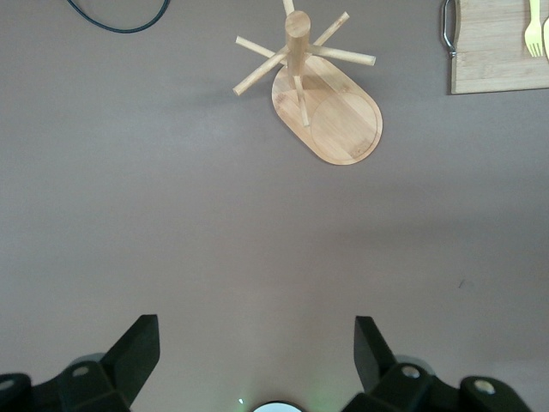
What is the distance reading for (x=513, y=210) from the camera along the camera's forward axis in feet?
2.03

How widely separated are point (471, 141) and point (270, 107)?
0.37m

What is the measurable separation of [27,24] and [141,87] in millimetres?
232

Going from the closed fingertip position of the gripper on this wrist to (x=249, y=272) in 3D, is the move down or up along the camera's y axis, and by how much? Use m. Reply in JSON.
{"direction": "down", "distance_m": 0.063}

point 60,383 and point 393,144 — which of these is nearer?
point 60,383

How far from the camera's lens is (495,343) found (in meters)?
0.67

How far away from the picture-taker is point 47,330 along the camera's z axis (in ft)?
2.33

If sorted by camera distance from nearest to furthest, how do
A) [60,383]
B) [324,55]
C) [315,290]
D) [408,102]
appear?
[60,383] → [324,55] → [408,102] → [315,290]

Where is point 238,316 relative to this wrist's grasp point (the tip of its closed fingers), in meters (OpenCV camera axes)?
(-0.070, 0.157, 0.519)

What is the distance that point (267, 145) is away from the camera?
2.032 feet

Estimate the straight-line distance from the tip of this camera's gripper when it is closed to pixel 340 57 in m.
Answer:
0.32

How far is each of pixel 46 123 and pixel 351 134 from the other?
0.58 meters

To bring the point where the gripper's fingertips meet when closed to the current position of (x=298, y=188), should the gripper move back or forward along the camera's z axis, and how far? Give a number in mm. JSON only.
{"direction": "forward", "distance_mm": 466}

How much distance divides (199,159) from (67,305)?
0.43m

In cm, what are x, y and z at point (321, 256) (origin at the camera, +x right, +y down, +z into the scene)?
(8.6, 9.1, 65.2)

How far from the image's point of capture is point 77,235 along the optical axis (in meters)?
0.67

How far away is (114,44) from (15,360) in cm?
70.2

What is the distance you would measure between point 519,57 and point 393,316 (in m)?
0.52

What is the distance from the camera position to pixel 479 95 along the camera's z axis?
585mm

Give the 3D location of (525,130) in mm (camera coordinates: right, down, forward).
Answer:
(446, -143, 592)

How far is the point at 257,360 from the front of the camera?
2.293ft

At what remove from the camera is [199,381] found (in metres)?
0.71

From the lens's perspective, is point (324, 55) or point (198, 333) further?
point (198, 333)

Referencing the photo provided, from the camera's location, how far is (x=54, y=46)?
60.7 centimetres

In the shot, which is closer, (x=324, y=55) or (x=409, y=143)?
(x=324, y=55)

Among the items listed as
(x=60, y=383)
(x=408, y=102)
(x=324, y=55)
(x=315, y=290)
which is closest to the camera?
(x=60, y=383)

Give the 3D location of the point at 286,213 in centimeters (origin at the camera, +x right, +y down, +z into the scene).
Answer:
(1.7, 0.7, 64.0)
